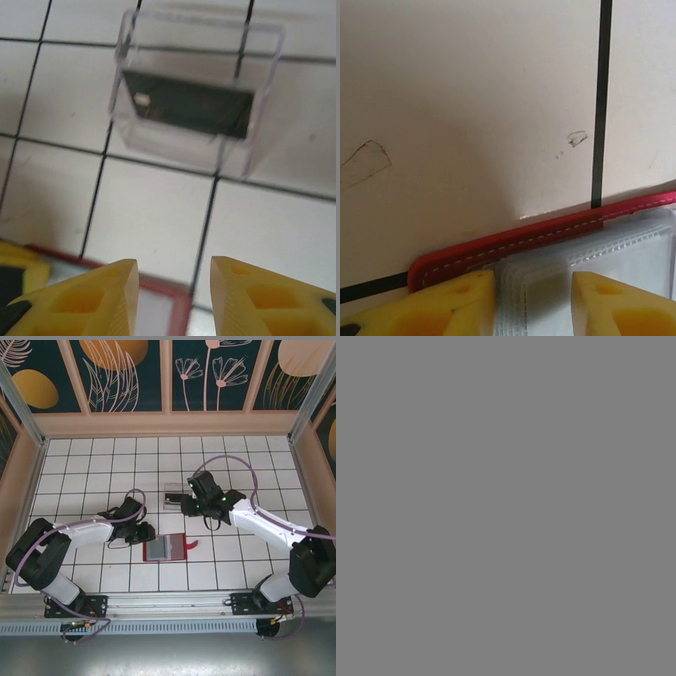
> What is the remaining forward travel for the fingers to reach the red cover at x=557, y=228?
0.013 metres
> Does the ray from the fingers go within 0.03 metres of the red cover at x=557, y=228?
yes
